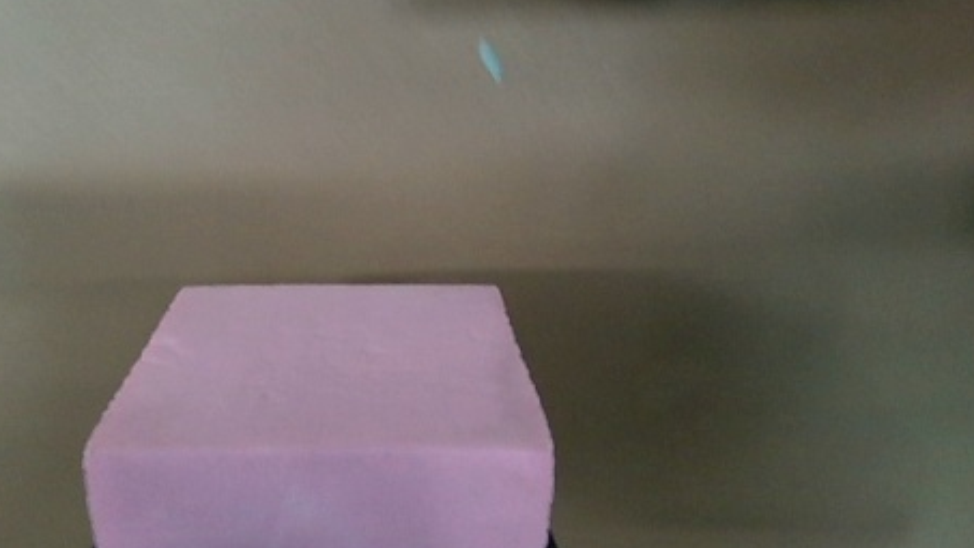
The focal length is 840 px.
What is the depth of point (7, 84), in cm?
21.5
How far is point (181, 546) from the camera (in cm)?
11.2
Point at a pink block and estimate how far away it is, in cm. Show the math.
Location: (319, 460)
Edge pixels: (91, 513), (547, 513)
Span in the image = 547 − 91 = 456 px
Real span ≈ 6.2 cm
Distance from the camera = focal length × real span / span in the image = 840 × 6.2 / 456 = 11.4 cm
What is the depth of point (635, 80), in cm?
20.5
